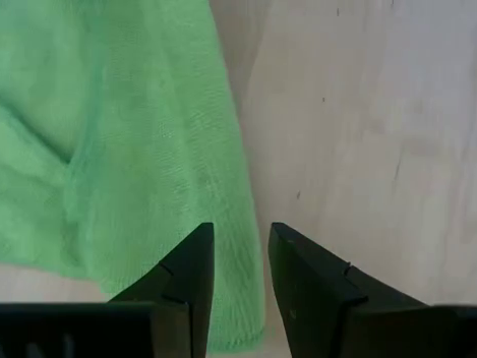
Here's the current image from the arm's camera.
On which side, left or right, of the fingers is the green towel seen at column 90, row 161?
left

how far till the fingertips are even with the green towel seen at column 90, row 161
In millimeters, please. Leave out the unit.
70

